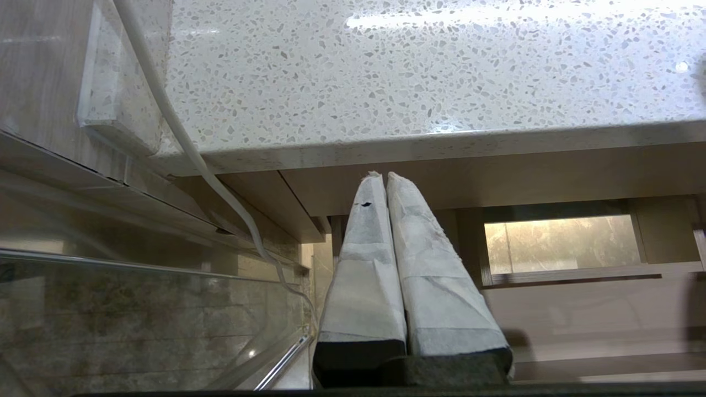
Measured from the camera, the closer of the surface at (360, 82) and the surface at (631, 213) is the surface at (360, 82).
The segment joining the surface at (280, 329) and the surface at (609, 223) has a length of 29.4 inches.
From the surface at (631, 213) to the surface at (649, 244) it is 3.0 inches.
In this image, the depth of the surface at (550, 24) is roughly 9.1 inches.
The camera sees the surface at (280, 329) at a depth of 26.2 inches.
